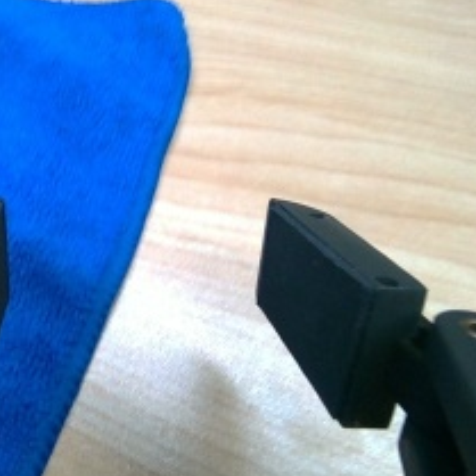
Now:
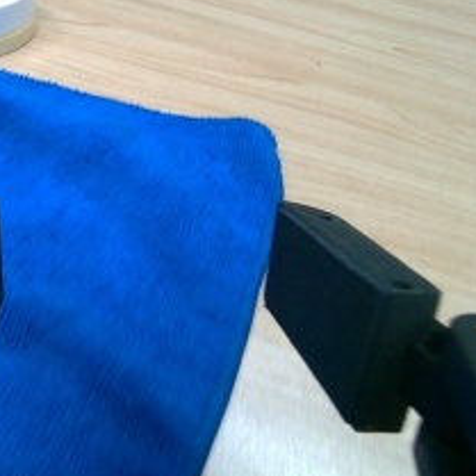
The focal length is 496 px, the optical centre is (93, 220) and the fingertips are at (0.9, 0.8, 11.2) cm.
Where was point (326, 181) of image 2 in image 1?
[236, 50]
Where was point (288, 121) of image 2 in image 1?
out of view
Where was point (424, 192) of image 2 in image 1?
[337, 52]
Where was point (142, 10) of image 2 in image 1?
out of view
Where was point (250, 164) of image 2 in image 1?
[154, 39]
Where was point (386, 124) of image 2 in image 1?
out of view
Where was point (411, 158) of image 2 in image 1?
[324, 22]
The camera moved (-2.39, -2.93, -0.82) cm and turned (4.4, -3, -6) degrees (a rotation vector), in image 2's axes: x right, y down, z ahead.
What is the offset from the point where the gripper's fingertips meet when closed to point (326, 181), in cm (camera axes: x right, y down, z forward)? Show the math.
Same point in image 1: (236, 50)
Lens distortion: small
With the camera's turn undone = (236, 50) rotated by (-4.4, 3, 6) degrees = (276, 106)
Shift in y = 106 − 181 = -75 px
Pixels from centre = 106 − 220 = -114 px
Depth = (focal length × move down − pixels from centre × move ahead) ÷ shift = (496 × (-2.93) − (-114) × (-0.82)) ÷ (-75) = (-1453.28 − 93.48) ÷ (-75) = -1546.76 ÷ (-75) = 20.6 cm
Right of the camera = (x − centre x) × depth ÷ focal length = (326 − 93) × 20.6 ÷ 496 = 9.7 cm
Down from the camera = (y − centre y) × depth ÷ focal length = (181 − 220) × 20.6 ÷ 496 = -1.6 cm
From the fingertips = (right, down, depth) − fingertips = (9.7, -1.6, 20.6) − (0.9, 0.8, 11.2) = (8.8, -2.4, 9.4) cm
Between the fingers? no
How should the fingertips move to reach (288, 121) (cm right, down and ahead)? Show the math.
Same point in image 1: out of view, so can't triangulate
Depth by eye ≈ 23.2 cm
Right of the camera = (x − centre x) × depth ÷ focal length = (288 − 93) × 23.2 ÷ 496 = 9.1 cm
Down from the camera = (y − centre y) × depth ÷ focal length = (121 − 220) × 23.2 ÷ 496 = -4.6 cm
From the fingertips = (right, down, depth) − fingertips = (9.1, -4.6, 23.2) − (0.9, 0.8, 11.2) = (8.2, -5.4, 12.0) cm
Between the fingers? no
